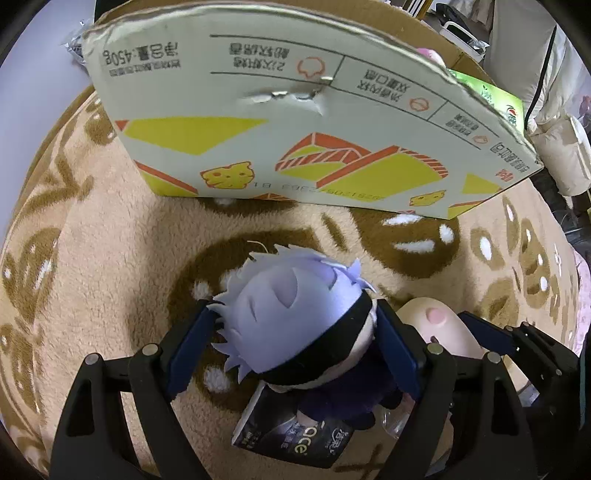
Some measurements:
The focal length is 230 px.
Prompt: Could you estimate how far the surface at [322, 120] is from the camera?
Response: It's about 7.4 cm away.

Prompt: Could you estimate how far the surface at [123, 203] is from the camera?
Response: It's about 12.4 cm away.

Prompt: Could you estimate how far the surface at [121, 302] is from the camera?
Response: It's about 10.7 cm away.

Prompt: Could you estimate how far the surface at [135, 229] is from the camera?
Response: It's about 12.1 cm away.

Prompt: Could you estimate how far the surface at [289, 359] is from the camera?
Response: It's about 8.4 cm away.

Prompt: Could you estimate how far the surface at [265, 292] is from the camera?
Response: It's about 9.0 cm away.

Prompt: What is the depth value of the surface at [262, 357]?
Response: About 8.7 cm.

